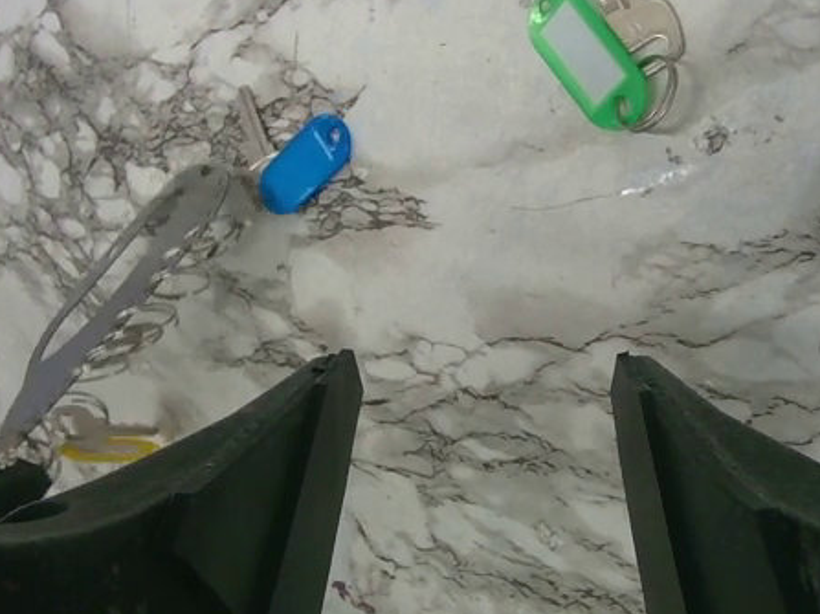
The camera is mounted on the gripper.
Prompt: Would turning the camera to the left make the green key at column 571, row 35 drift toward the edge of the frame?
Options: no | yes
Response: yes

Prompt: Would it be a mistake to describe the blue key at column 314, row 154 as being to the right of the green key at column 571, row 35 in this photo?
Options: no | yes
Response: yes

